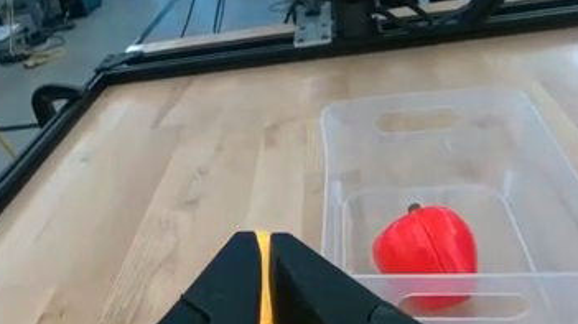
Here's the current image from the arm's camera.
Operator: Estimate how far the spot at (555, 7) lies from the spot at (316, 40) in the physical scene. Use inches.
Robot: 11.8
Operator: Is the spot at (183, 140) set back farther from the camera than the spot at (555, 7)? Answer yes or no.
Robot: no
Operator: If I'm looking through this camera, how far away is the spot at (198, 310) in inches?
Robot: 2.8
Operator: How far does the spot at (183, 140) sit from the spot at (267, 147) in inches?
Robot: 4.0
Operator: From where this photo was taken, how far away is the spot at (267, 147) in inches?
Robot: 21.2
Operator: The spot at (316, 40) or the spot at (249, 295), farther from camera?
Robot: spot at (316, 40)
